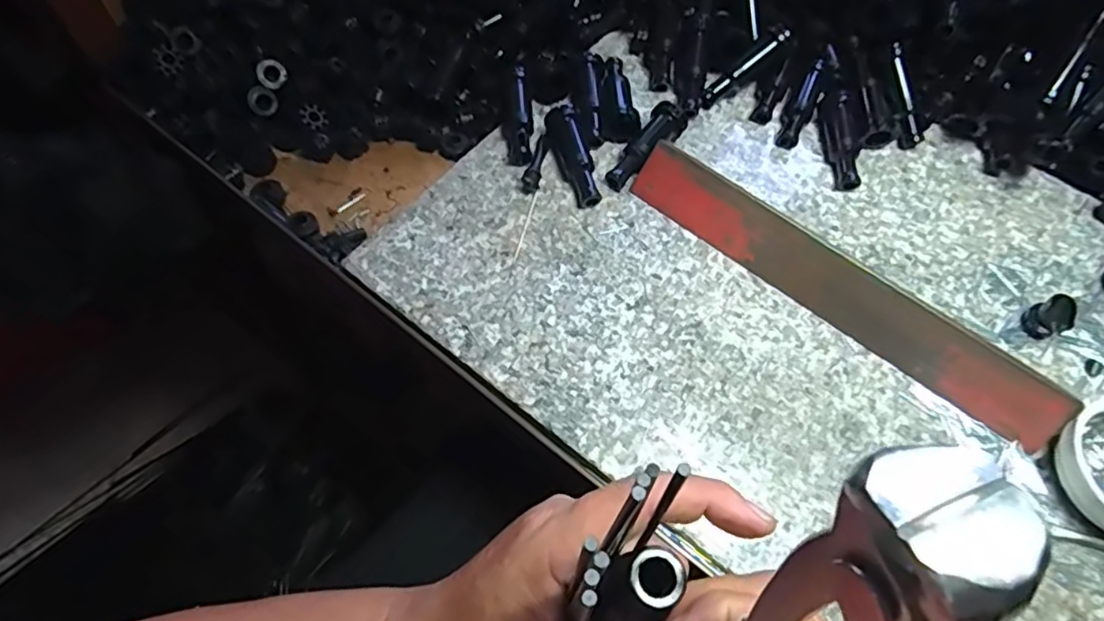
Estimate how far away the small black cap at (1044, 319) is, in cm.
35.5
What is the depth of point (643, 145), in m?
0.39
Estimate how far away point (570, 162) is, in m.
0.38
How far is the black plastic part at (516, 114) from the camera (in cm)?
40.2
